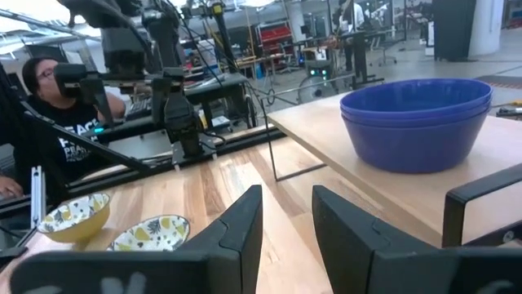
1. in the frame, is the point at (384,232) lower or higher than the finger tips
lower
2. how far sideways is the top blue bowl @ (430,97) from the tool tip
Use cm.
right 16.6
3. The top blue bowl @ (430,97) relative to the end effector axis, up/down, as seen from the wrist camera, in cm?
up 1.0
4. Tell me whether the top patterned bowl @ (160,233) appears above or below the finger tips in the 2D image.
below
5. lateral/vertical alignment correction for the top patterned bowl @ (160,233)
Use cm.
left 17.4 / down 22.0
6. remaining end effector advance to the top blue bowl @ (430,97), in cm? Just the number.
18.1
